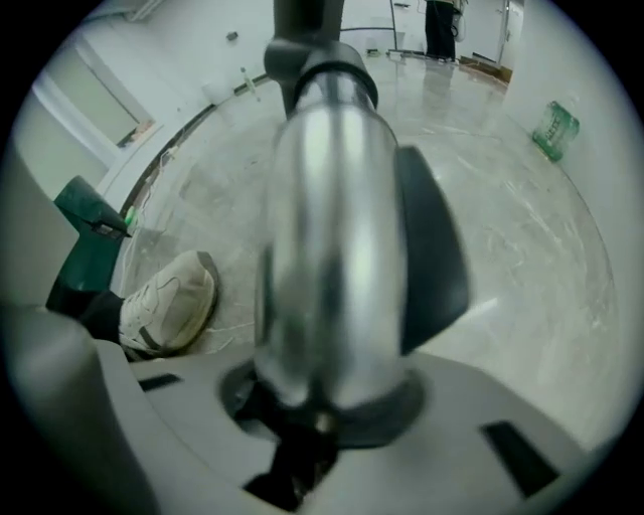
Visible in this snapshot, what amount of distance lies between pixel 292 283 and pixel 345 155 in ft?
0.189

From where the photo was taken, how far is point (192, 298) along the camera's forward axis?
152 mm

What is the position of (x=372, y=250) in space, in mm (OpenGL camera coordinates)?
(18, 4, -56)

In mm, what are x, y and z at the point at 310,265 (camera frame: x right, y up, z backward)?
(-5, -2, -57)

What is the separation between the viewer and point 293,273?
5.7 centimetres

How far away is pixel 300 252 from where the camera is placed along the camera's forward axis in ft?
0.188

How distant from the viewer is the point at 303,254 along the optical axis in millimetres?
57

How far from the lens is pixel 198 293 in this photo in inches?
6.18

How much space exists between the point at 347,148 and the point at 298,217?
0.038 metres

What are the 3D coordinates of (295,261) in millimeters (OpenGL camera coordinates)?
(-11, 0, -57)

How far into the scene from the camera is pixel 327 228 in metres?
0.057

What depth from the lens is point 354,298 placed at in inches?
2.18

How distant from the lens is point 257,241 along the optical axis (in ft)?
0.607

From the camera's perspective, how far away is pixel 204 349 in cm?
15.4
